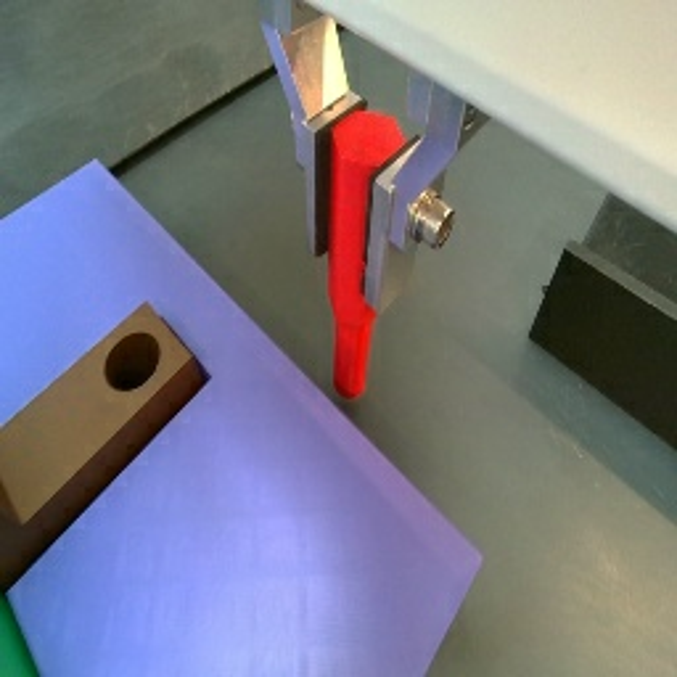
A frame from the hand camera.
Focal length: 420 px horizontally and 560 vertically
Query: Give the depth of the purple board at 268,543 relative to the camera.
[A] 0.060 meters
[B] 0.030 meters
[C] 0.248 meters
[D] 0.122 meters
Result: D
Query: Give the depth of the point at 310,329 relative to the camera.
[A] 0.229 meters
[B] 0.534 meters
[C] 0.150 meters
[D] 0.350 meters
Result: A
Query: Give the depth of the point at 675,241 relative to the camera.
[A] 0.087 meters
[B] 0.138 meters
[C] 0.343 meters
[D] 0.217 meters
Result: D
Query: Give the depth of the point at 358,241 relative to the camera.
[A] 0.033 meters
[B] 0.066 meters
[C] 0.134 meters
Result: C
Query: Give the depth of the point at 249,162 relative to the camera.
[A] 0.451 meters
[B] 0.305 meters
Result: B
Query: Give the depth of the point at 181,115 relative to the camera.
[A] 0.319 meters
[B] 0.697 meters
[C] 1.525 meters
[D] 3.334 meters
Result: A
Query: Which is nearer in depth, the point at 350,141 or the point at 207,204?
[A] the point at 350,141
[B] the point at 207,204
Result: A
Query: What's the distance between the purple board at 268,543 and the point at 675,241?
[A] 0.062 meters
[B] 0.122 meters
[C] 0.238 meters
Result: C
